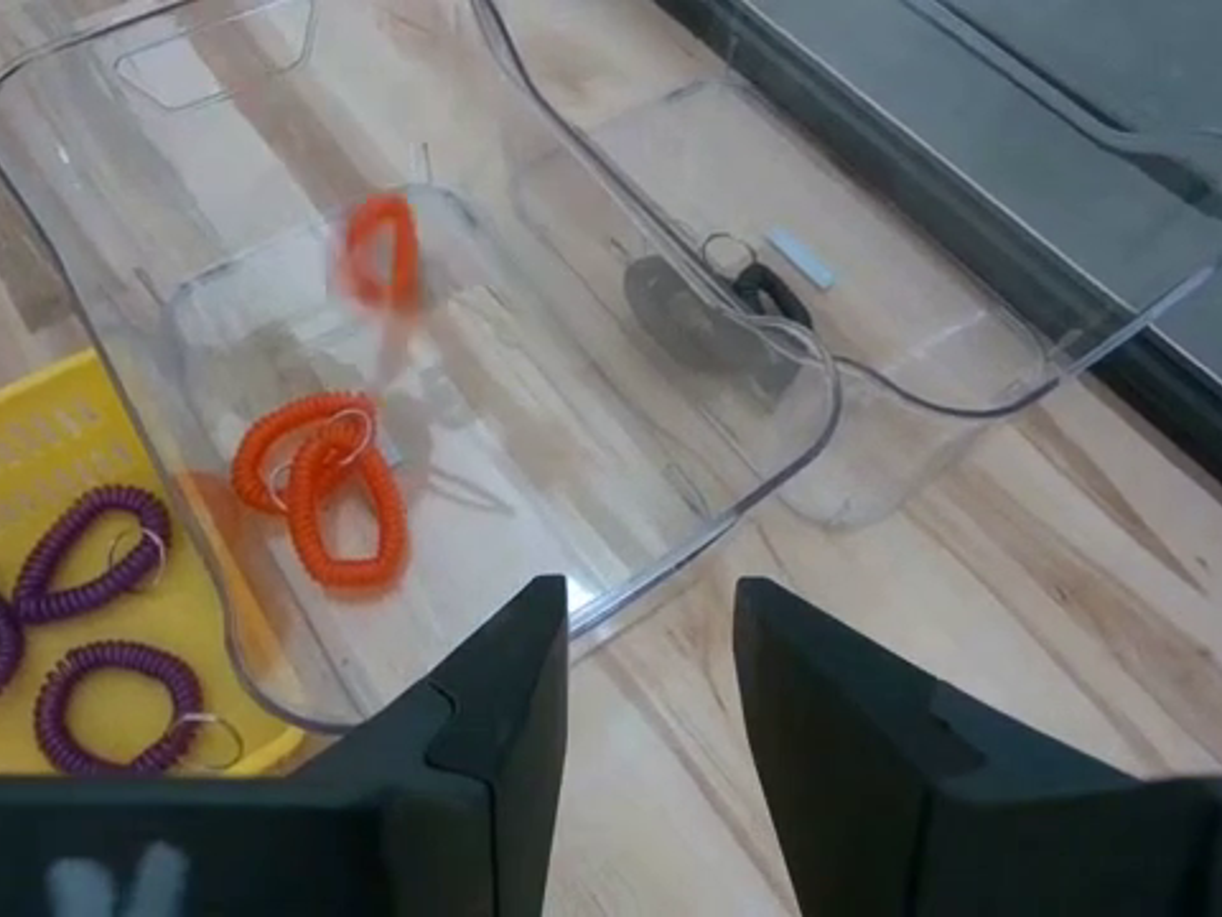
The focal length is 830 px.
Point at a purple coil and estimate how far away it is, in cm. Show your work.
Position in the image: (115, 653)
Edge pixels: (36, 708), (202, 708)
Size in pixels = 202 - 36 = 166 px
Real size ≈ 5.2 cm
Depth = focal length · real size / size in pixels = 830 · 5.2 / 166 = 26.0 cm
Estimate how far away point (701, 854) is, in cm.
26.2
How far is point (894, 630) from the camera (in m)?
0.30
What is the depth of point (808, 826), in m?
0.08
